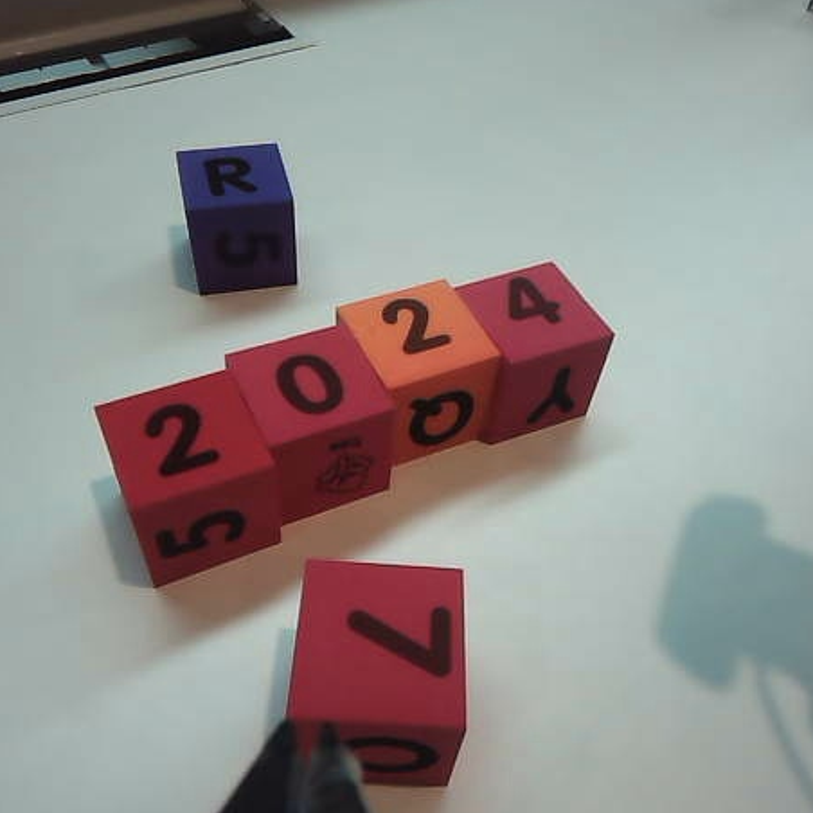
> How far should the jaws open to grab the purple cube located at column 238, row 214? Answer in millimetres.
50
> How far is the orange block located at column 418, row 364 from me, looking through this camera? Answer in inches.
12.4
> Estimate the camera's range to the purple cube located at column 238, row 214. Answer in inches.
15.0
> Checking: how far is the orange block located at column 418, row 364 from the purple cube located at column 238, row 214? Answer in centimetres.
12.9
